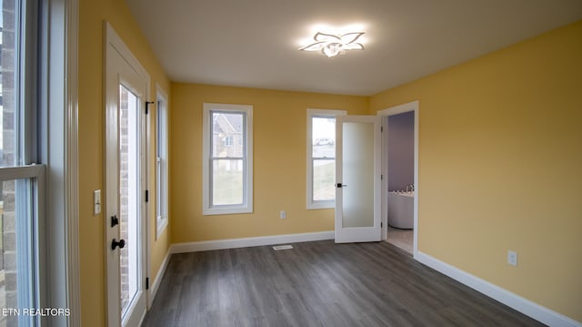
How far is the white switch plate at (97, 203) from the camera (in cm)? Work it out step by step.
Endpoints: (97, 189), (97, 214)
True span ≈ 13.6 cm
Span in the image = 214 - 189 = 25 px
Focal length ≈ 270 px
Distance = focal length * true span / span in the image = 270 * 13.6 / 25 = 146.9 cm
